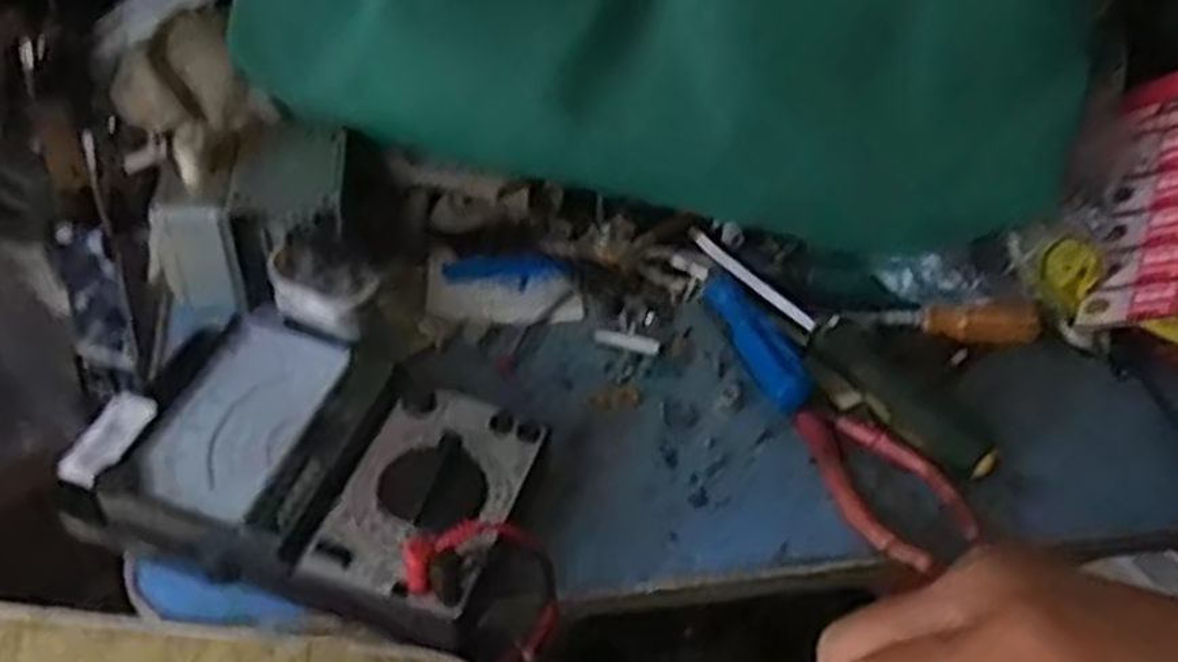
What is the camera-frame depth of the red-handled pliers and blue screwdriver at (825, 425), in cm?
53.8
